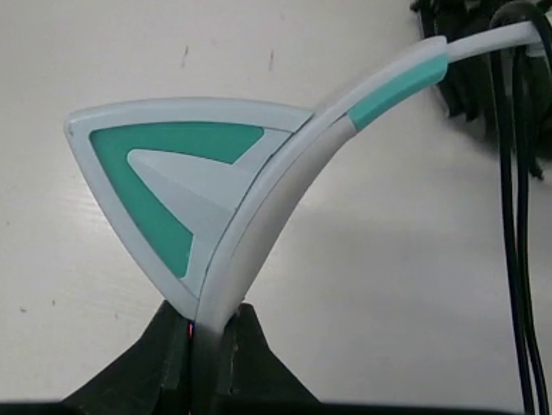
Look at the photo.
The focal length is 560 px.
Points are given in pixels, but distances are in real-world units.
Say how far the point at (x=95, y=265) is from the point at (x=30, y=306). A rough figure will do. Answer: Approximately 0.06 m
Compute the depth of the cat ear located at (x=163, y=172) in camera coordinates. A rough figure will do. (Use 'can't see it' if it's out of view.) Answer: Approximately 0.12 m
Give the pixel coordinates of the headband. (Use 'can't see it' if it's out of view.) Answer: (x=390, y=87)
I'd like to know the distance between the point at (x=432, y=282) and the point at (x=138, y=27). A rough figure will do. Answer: Approximately 0.28 m
